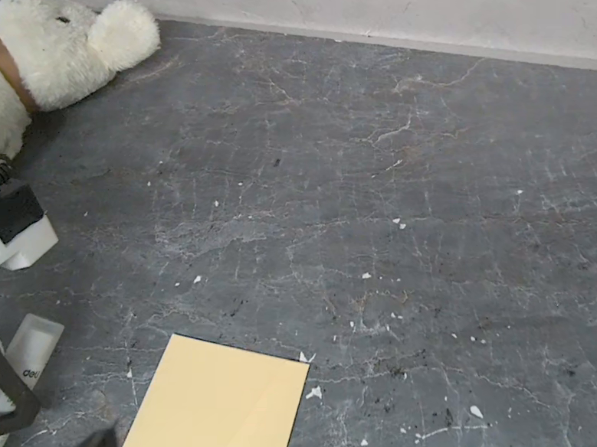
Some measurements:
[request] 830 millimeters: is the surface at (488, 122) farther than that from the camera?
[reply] No
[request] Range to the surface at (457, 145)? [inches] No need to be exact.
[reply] 18
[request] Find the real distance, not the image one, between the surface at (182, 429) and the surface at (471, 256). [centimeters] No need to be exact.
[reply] 24
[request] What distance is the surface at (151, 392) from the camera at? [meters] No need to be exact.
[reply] 0.40
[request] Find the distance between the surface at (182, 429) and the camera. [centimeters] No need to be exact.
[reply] 39
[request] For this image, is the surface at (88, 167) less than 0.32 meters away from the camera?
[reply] No
